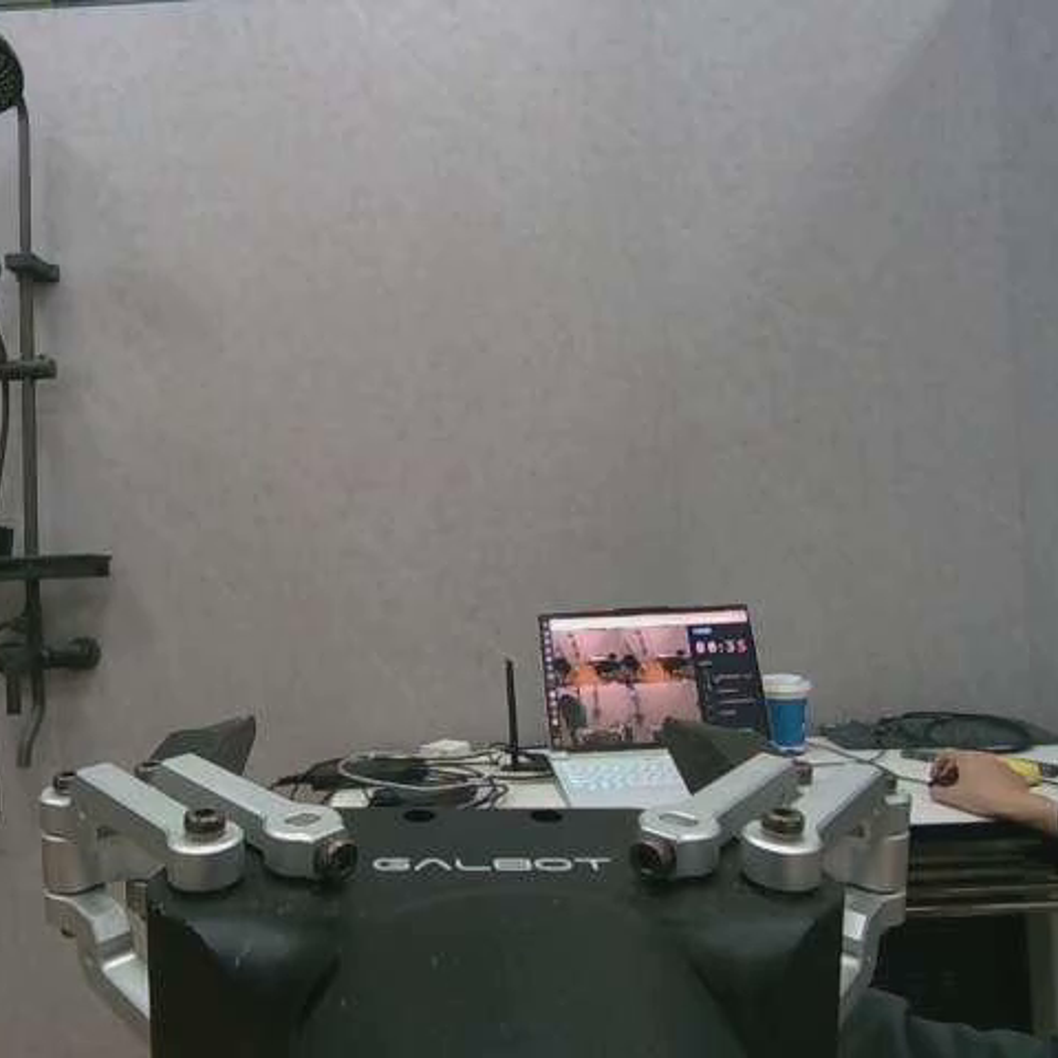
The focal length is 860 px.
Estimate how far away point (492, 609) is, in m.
1.593
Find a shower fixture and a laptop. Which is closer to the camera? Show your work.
Shower fixture: at (29, 452), depth ≈ 156.2 cm
Laptop: at (646, 684), depth ≈ 137.3 cm
Compare the depths: 137.3 < 156.2
Closer: laptop
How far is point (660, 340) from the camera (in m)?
1.604
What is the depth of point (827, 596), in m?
1.581
